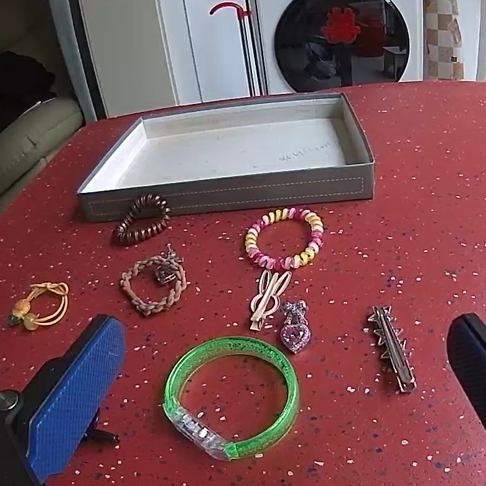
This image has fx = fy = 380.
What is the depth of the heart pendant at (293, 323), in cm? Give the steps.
Actual size: about 3.2 cm
Edge pixels: (291, 302), (297, 353)
Size in the image = sqrt((297 - 291)^2 + (353 - 302)^2) = 51 px
Depth = focal length * actual size / size in the image = 380 * 3.2 / 51 = 23.8 cm
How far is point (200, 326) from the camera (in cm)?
24.5
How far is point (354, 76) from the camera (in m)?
1.359
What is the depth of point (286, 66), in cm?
134.4
